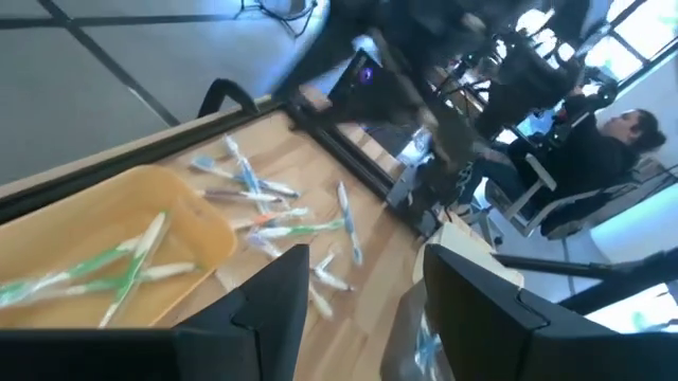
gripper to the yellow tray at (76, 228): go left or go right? left
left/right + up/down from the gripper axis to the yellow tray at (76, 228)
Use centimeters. left by 27.8, then down by 9.4
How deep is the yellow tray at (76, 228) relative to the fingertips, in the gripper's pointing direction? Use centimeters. 21.3
